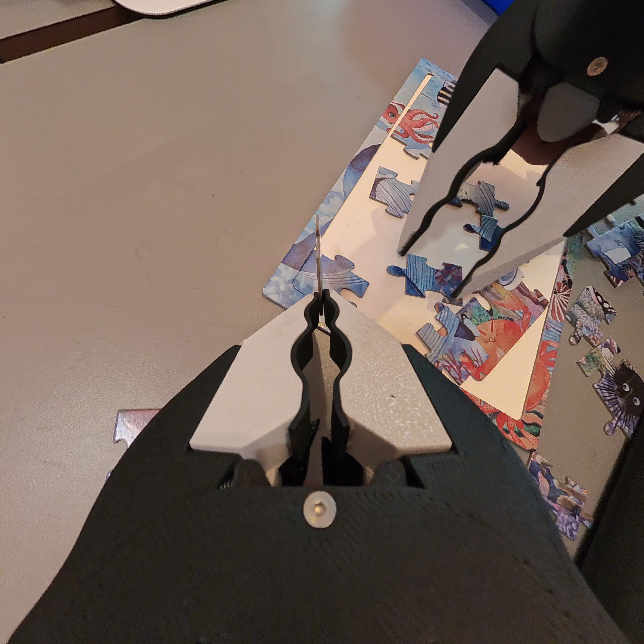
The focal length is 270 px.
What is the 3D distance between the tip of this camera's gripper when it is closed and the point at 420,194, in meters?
0.09

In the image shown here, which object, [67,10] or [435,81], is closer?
[67,10]

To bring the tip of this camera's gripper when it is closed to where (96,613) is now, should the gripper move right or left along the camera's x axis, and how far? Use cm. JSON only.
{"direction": "left", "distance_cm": 3.2}

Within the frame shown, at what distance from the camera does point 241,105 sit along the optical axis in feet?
0.70

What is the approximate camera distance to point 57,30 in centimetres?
20.0

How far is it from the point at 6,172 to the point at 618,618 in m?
0.44

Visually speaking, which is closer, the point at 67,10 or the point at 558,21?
the point at 558,21

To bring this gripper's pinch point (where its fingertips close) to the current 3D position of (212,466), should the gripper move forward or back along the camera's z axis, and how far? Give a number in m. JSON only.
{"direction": "back", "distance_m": 0.092}

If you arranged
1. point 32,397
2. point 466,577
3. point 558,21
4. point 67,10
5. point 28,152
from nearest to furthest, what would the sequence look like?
point 466,577
point 558,21
point 32,397
point 28,152
point 67,10

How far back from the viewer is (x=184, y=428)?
0.07 m

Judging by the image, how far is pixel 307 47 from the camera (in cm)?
24.6

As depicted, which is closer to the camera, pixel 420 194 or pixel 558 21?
pixel 558 21

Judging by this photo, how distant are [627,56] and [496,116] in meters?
0.04

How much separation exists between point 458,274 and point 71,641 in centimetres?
23.8

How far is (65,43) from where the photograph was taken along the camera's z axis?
0.648ft

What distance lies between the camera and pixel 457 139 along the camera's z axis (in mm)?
145

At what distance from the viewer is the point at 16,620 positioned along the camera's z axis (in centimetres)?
11.9

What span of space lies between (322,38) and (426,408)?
0.34 meters

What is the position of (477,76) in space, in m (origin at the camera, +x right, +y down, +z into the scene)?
(0.076, -0.119, 0.131)

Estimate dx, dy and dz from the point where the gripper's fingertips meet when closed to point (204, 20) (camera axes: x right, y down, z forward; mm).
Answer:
(-100, -241, 78)

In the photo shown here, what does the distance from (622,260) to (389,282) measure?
0.24 meters

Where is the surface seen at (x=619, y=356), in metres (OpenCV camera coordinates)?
(0.246, 0.028, 0.223)

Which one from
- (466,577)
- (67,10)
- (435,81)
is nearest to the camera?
(466,577)

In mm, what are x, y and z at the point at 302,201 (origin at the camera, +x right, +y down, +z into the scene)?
(-15, -90, 203)

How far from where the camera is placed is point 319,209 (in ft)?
0.67

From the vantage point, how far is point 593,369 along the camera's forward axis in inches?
8.45

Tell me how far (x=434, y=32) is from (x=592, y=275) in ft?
0.98
